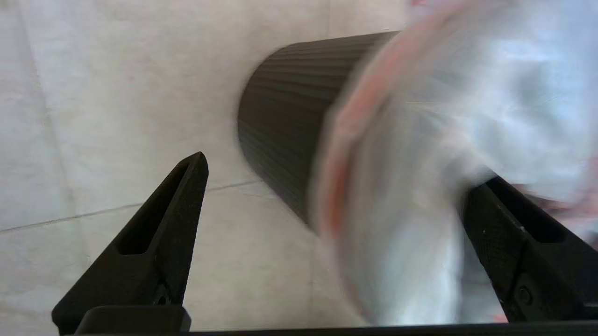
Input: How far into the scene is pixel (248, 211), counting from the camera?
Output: 16.7 inches.
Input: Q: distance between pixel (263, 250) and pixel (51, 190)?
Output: 10.6 inches.
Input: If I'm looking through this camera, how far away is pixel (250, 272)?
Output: 18.1 inches.
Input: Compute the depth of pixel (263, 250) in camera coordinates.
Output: 18.1 inches.
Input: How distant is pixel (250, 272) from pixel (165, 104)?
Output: 10.6 inches.
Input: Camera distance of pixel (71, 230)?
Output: 12.7 inches.
